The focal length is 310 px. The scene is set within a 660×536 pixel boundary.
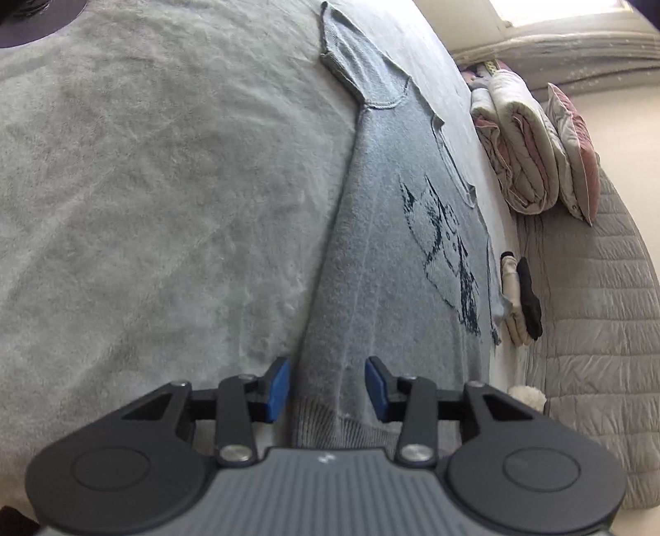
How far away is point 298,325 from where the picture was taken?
0.16 m

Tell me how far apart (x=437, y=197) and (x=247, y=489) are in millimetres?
382

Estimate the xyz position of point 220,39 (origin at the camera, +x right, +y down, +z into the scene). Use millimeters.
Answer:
(-70, -167, 146)

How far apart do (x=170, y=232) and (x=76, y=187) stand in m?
0.04

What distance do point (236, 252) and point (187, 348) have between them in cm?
4.9

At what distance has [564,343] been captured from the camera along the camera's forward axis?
0.77 meters

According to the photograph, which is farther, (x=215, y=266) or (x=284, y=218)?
(x=284, y=218)

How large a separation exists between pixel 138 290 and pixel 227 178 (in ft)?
0.23

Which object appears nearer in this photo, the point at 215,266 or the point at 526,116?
the point at 215,266

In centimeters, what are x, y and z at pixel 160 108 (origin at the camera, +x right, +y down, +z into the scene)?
(-7.8, -8.7, 11.3)

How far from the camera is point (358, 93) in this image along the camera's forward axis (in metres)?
0.26

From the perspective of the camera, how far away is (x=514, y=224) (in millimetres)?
1093

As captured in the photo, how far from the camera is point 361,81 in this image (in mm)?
284

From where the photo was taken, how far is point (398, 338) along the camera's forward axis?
0.21 meters

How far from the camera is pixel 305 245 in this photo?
6.75 inches

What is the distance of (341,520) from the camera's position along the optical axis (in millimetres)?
42

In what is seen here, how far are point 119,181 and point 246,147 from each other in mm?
75

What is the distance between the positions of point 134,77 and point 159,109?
25mm

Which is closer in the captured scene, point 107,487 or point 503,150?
point 107,487

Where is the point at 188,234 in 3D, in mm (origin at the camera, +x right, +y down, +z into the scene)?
(-57, -23, 118)

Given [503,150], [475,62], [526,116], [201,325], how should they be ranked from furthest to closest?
[475,62] > [503,150] > [526,116] > [201,325]

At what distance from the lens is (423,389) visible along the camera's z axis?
89mm

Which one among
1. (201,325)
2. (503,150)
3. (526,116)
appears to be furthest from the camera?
(503,150)
